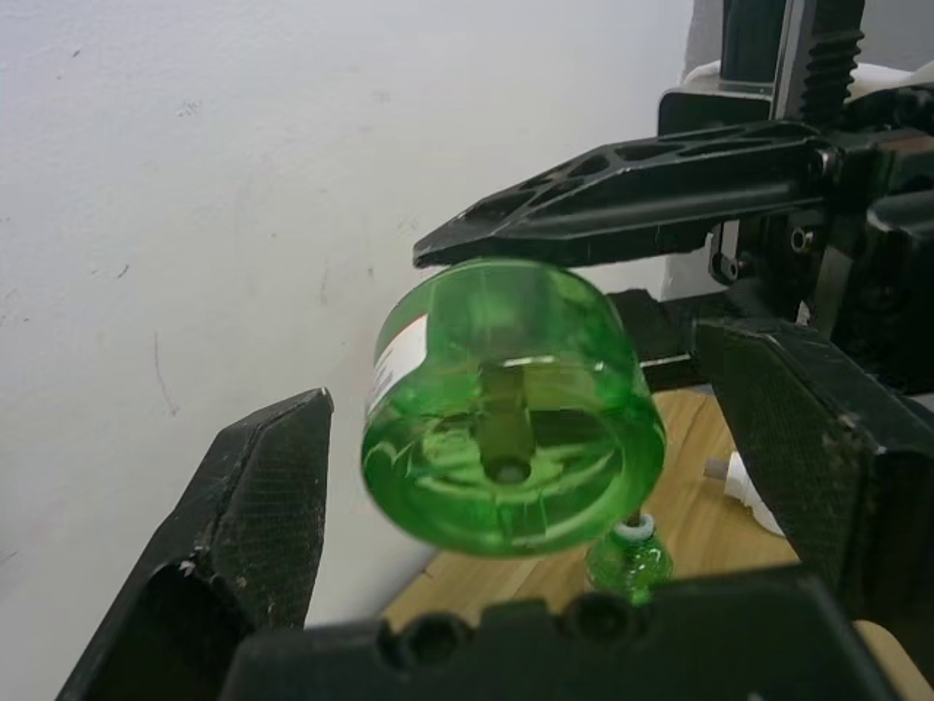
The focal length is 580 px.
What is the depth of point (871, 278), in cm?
9.5
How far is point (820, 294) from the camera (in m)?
0.108
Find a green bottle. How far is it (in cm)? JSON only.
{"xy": [514, 437], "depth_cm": 8.3}
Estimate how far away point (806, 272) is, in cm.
11.0
